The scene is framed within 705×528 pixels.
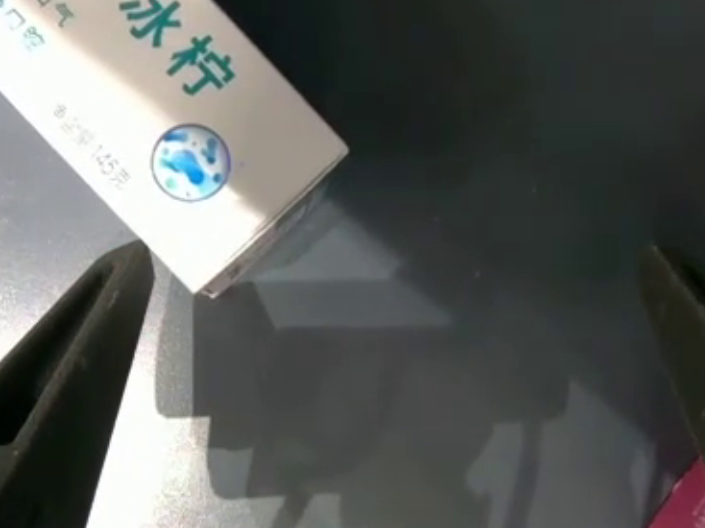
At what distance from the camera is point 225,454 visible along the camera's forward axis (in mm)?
170

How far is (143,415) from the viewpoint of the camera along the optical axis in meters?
0.168

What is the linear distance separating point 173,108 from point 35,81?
2.5 cm

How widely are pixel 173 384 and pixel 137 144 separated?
0.079 m

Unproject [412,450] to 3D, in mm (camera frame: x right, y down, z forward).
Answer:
(16, 51, 172)

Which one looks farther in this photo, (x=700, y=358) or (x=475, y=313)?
(x=475, y=313)

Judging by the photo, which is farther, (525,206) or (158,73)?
(525,206)

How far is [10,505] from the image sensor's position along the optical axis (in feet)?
0.234

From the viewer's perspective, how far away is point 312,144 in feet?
0.369

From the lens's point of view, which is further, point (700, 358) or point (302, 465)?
point (302, 465)

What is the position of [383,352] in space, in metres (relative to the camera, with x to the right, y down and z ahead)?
(0.008, 0.024, 0.171)

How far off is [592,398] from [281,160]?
11.2 cm

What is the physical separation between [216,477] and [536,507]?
0.292ft

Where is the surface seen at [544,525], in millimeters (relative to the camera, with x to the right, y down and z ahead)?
(54, 73, 173)

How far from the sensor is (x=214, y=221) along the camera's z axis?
0.112 meters

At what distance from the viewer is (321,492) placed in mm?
171

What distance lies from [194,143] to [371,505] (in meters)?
0.112

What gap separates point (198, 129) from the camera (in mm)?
111

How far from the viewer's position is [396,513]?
0.172m

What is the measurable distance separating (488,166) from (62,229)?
11.4 centimetres

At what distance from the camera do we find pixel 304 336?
170 mm
